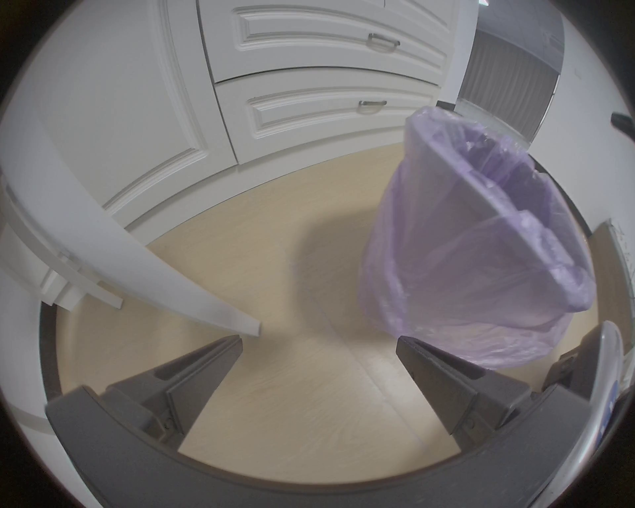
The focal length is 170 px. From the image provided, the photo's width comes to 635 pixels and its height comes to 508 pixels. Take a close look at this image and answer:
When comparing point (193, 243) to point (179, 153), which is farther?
point (193, 243)

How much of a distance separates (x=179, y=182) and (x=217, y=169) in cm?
9.0

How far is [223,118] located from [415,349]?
1.395 ft

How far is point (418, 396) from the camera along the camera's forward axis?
0.625 feet

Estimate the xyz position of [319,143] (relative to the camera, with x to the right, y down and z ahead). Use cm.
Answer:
(0.6, -30.8, 42.2)

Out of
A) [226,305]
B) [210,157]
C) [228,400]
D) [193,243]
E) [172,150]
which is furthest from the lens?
[193,243]

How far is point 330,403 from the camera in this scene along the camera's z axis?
0.644 ft

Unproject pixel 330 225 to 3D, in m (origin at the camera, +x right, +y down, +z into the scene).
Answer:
(0.028, -0.062, 0.357)

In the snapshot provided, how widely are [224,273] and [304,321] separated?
6.97 inches

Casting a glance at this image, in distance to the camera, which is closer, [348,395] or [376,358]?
[348,395]

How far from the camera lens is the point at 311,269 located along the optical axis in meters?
0.306

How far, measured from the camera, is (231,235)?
1.137 feet

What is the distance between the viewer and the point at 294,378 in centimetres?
21.5

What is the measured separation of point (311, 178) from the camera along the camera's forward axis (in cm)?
44.3

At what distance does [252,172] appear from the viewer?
38.7cm

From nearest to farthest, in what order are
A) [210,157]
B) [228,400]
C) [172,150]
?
[228,400] → [172,150] → [210,157]

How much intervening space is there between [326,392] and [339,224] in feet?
1.005

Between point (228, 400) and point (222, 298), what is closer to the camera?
point (228, 400)

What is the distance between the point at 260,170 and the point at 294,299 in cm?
32.8

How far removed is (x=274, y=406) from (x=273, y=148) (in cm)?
50.4

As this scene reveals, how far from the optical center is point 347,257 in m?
0.319

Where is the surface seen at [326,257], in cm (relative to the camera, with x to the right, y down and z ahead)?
(1.7, 0.5, 31.8)

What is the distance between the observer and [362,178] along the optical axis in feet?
1.463
